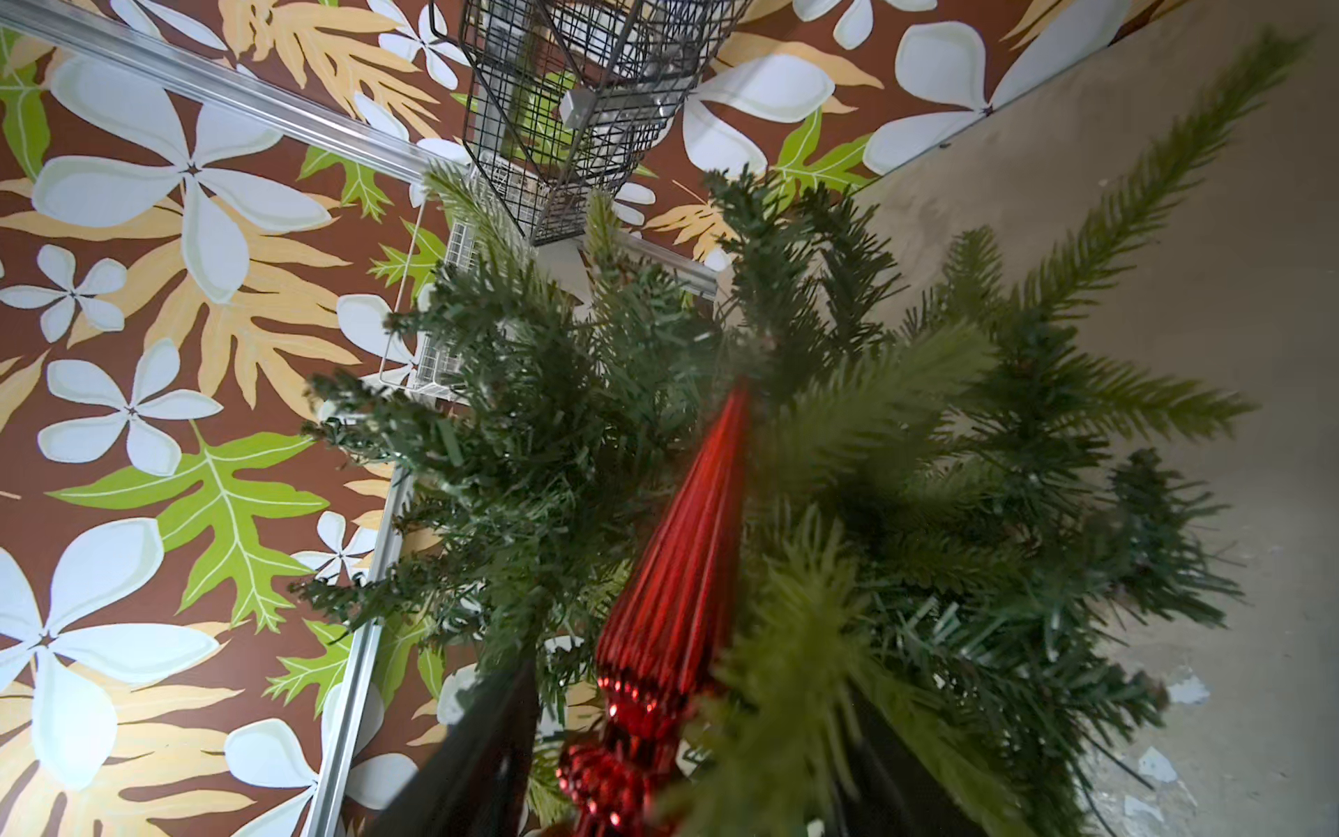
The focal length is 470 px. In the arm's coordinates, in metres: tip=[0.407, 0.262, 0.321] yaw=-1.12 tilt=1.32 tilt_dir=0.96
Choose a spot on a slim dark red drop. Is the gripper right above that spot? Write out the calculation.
Slim dark red drop: pixel (681, 580)
Where the gripper would land: (670, 685)
Gap right in the picture ~ 0.005 m
Gap up in the picture ~ 0.018 m
Picture right, in the arm's axes = (cos(yaw), sin(yaw)) = (cos(-1.12), sin(-1.12)) = (0.436, -0.900)
Picture up, in the arm's axes = (-sin(yaw), cos(yaw)) = (0.900, 0.436)
Move = gap right * picture right + gap up * picture up = 0.005 * (0.436, -0.900) + 0.018 * (0.900, 0.436) = (0.018, 0.003) m
Goal = tip + move = (0.407, 0.262) + (0.018, 0.003) = (0.425, 0.265) m
Distance to move = sqrt(0.018**2 + 0.003**2) = 0.018 m
Lined up (within 0.02 m)? 0.018 < 0.02, so yes
